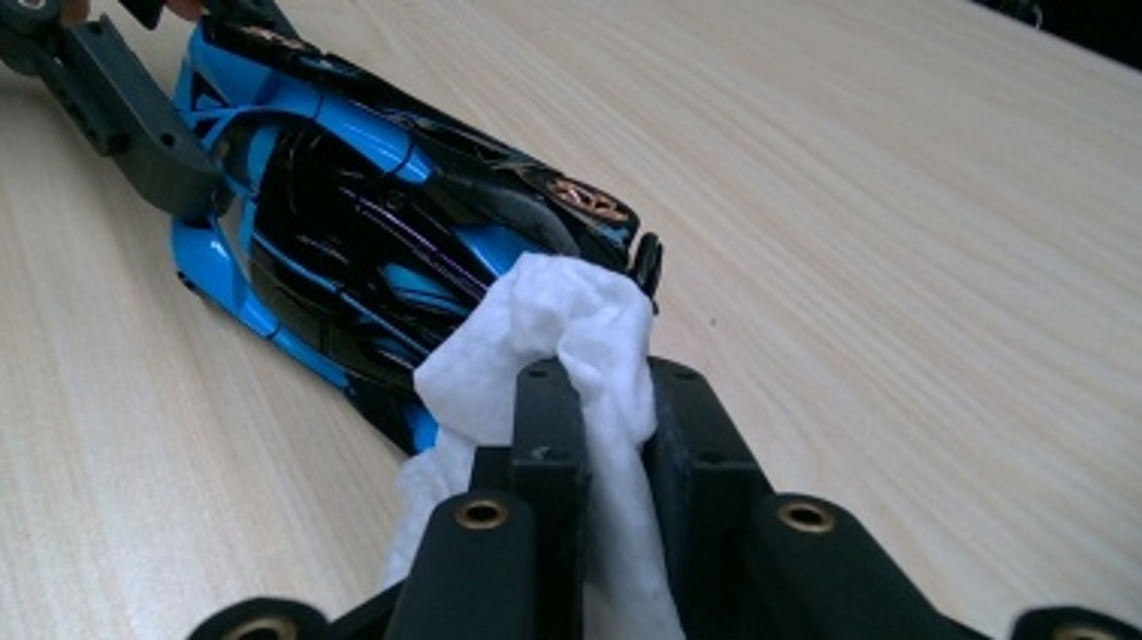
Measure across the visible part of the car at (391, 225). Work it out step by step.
Actual size: about 6.9 cm
Edge pixels: (317, 372), (447, 116)
Size in pixels = sqrt((447 - 317)^2 + (372 - 116)^2) = 287 px
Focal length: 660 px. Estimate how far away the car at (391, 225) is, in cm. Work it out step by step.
Depth = focal length * actual size / size in pixels = 660 * 6.9 / 287 = 15.9 cm
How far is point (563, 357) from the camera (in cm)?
9.2
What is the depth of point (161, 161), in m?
0.151
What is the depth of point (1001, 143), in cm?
27.9
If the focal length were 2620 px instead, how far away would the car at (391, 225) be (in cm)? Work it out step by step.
Depth = focal length * actual size / size in pixels = 2620 * 6.9 / 287 = 63.0 cm
